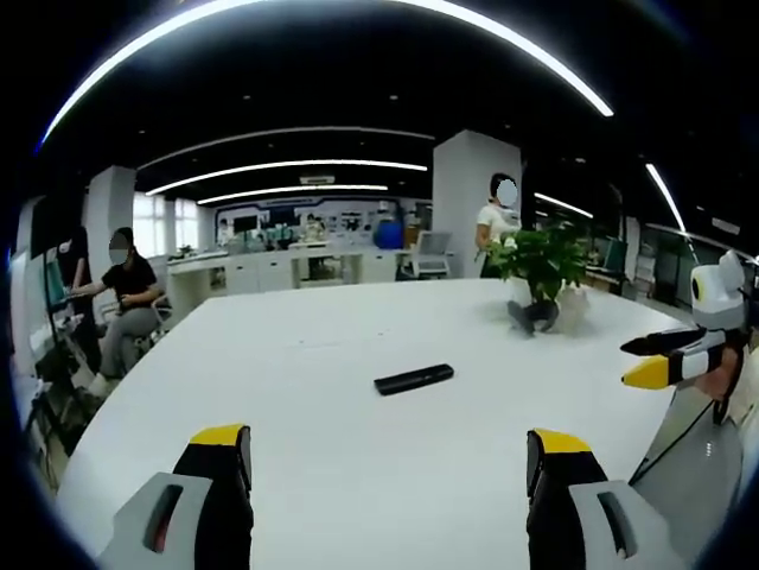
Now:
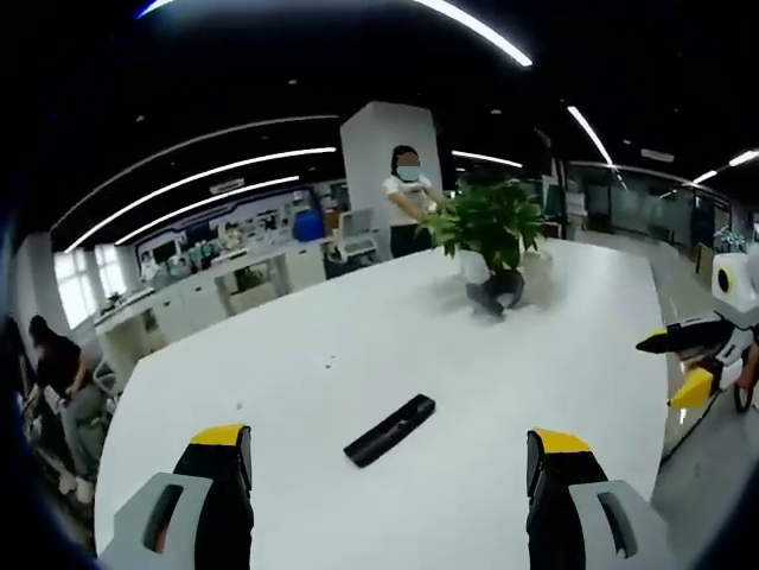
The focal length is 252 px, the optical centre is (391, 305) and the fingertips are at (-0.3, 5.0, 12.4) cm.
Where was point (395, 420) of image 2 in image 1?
[420, 374]
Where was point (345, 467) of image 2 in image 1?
[371, 394]
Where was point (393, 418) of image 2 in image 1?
[419, 372]
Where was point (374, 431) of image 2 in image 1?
[402, 376]
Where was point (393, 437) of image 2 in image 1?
[415, 384]
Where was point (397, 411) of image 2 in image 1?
[424, 369]
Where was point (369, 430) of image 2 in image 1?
[399, 374]
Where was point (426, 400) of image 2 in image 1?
[448, 369]
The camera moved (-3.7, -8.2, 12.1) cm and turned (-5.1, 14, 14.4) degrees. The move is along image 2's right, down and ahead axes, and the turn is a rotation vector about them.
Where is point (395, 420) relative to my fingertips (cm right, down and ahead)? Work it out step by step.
Match in image 1: (420, 374)
Lens distortion: too large to triangulate
Depth by eye ~ 33.1 cm
Right of the camera ~ 0.5 cm
Down from the camera ~ 16.3 cm
From the fingertips = (right, down, depth) - fingertips = (0.5, 16.3, 33.1) - (-0.3, 5.0, 12.4) = (0.8, 11.3, 20.7) cm
Between the fingers? no
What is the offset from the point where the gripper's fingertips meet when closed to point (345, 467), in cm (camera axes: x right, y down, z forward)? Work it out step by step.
Match in image 1: (371, 394)
Lens distortion: too large to triangulate
Depth by eye ~ 27.5 cm
Right of the camera ~ -6.0 cm
Down from the camera ~ 21.0 cm
From the fingertips = (right, down, depth) - fingertips = (-6.0, 21.0, 27.5) - (-0.3, 5.0, 12.4) = (-5.7, 16.0, 15.1) cm
Between the fingers? no
